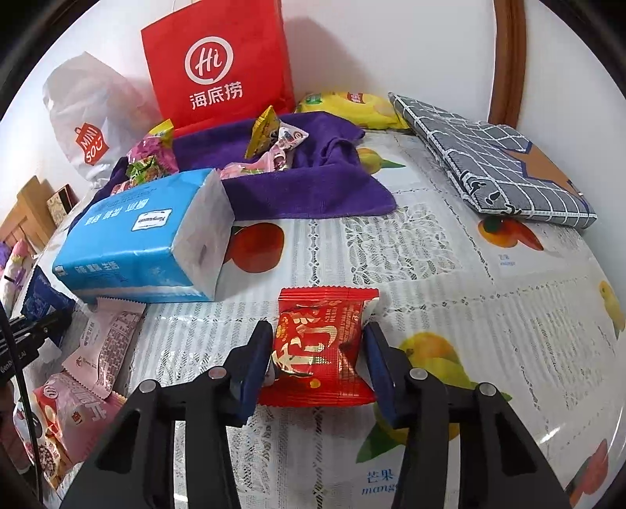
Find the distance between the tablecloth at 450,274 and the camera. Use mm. approximately 146 mm
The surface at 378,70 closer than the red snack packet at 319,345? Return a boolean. false
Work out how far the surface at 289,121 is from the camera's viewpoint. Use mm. approximately 305 mm
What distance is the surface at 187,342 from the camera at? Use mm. approximately 127 mm
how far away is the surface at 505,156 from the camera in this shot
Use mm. approximately 251 mm
